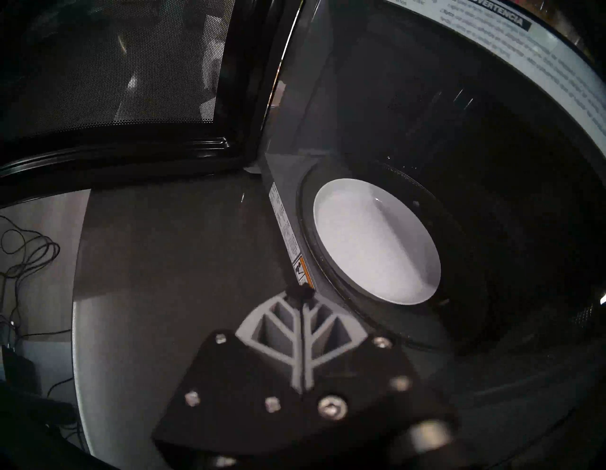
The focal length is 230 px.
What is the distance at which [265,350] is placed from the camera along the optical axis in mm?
72

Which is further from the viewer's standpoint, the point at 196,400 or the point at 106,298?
the point at 106,298

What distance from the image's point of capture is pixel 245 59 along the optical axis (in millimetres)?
234

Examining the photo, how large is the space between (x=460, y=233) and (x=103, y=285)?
0.518 metres

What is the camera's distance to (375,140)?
1.337 ft

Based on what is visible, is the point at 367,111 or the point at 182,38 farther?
the point at 367,111

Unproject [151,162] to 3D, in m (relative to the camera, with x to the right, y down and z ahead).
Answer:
(-0.186, -0.085, 0.271)

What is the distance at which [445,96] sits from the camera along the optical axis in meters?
0.363

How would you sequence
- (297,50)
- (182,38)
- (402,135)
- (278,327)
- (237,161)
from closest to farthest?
(278,327), (182,38), (297,50), (237,161), (402,135)

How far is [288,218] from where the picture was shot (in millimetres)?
286

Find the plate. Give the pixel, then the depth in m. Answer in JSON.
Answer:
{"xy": [374, 239], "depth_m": 0.293}

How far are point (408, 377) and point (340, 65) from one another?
32.8 cm

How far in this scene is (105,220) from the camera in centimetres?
24.1

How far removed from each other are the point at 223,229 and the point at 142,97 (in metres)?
0.176

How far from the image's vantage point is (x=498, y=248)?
34.2 cm

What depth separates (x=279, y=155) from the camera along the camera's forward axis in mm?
354

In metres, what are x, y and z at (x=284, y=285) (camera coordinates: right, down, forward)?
(-0.018, 0.067, 0.275)

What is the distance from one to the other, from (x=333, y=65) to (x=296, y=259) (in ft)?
0.801
